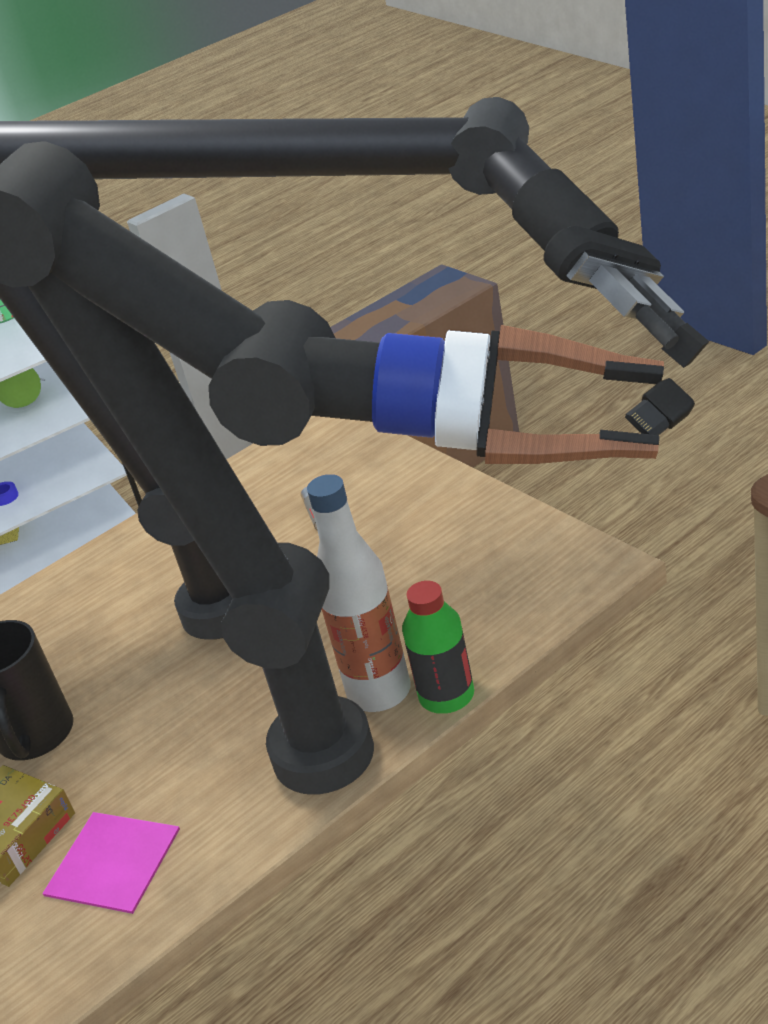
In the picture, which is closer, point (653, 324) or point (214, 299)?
point (214, 299)

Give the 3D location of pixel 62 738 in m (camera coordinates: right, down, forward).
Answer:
(-0.299, 0.210, 1.194)

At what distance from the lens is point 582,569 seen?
1.253 metres

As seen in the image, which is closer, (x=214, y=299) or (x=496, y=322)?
(x=214, y=299)

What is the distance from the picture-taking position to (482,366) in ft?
2.680

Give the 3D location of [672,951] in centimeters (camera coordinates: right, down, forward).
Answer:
(41.1, 62.6, 183.0)

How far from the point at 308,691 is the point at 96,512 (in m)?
1.559

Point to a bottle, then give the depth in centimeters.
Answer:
(436, 650), 108.8 centimeters

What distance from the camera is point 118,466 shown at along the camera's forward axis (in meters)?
2.368

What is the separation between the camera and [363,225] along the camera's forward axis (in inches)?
158.88

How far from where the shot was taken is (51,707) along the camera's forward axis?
3.855 feet

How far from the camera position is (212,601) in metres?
1.260

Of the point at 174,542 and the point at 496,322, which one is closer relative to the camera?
the point at 174,542

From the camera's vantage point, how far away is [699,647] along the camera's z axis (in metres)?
2.298

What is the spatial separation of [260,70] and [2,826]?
495.6 centimetres

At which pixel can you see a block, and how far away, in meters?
(686, 345), 0.975 meters

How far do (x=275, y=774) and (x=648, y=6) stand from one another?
218.7cm

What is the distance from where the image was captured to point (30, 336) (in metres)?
1.110

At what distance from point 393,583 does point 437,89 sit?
4.007 metres
